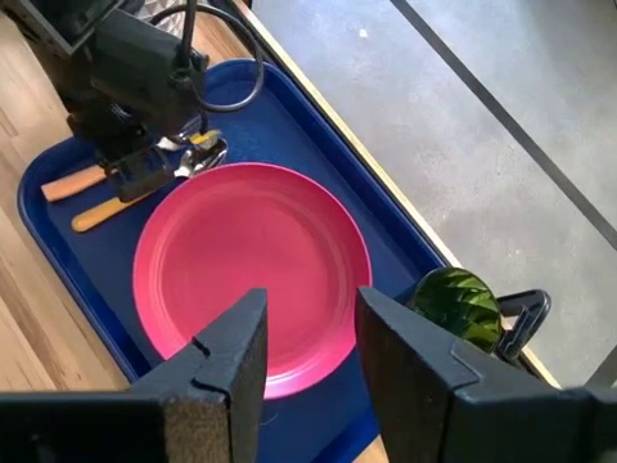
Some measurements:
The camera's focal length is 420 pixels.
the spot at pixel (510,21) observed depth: 2079 mm.
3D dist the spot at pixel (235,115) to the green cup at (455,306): 344 mm.
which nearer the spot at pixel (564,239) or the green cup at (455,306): The green cup at (455,306).
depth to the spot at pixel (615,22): 2271 mm.
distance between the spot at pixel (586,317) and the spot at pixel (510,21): 1409 mm.
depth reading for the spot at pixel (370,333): 93 mm.
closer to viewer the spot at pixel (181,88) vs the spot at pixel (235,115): The spot at pixel (181,88).
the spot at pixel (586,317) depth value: 1635 mm.
